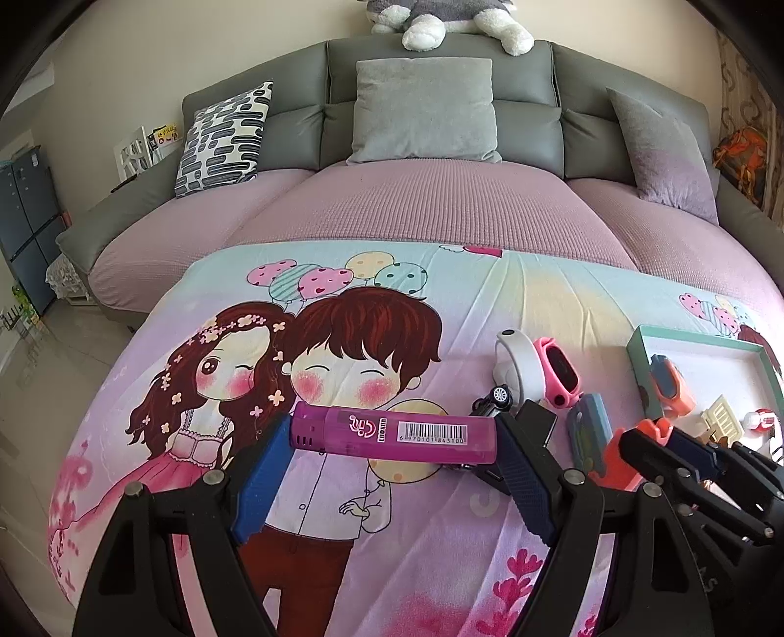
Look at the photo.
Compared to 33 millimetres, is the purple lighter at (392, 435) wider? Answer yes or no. No.
